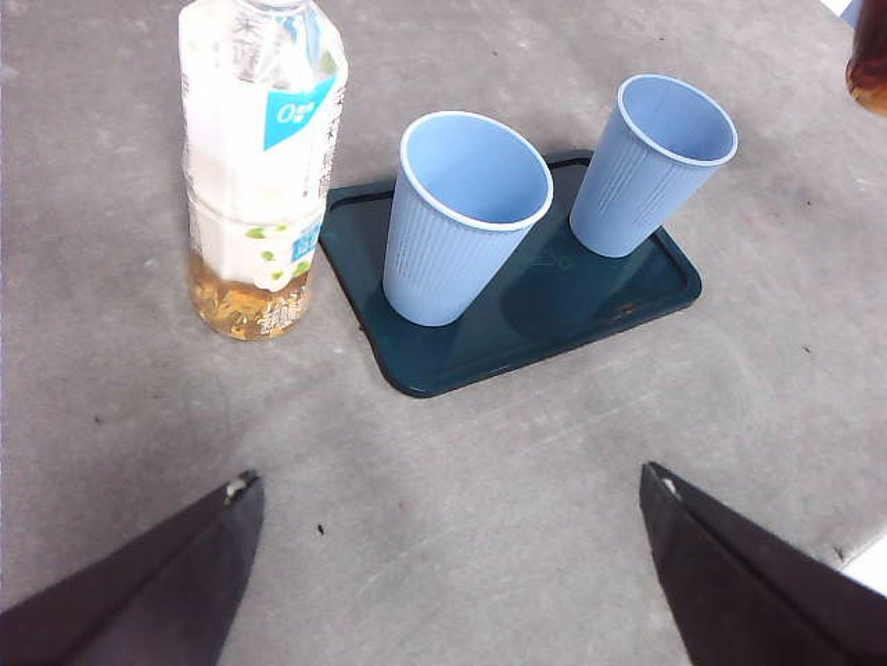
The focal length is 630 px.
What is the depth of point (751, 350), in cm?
47.0
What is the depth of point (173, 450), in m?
0.315
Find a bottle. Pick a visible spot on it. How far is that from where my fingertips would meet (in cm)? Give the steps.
Where the fingertips would meet: at (458, 485), depth ≈ 12.3 cm
Bottle: at (264, 63), depth ≈ 22.7 cm
Ahead = object depth − fingertip depth = 22.7 − 12.3 = 10.4 cm
Right of the fingertips ≈ -6.9 cm
Down from the fingertips ≈ -12.7 cm
Distance = √(ahead² + right² + down²) = √(10.4² + (-6.9)² + (-12.7)²) = 17.8 cm
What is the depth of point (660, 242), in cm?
49.9
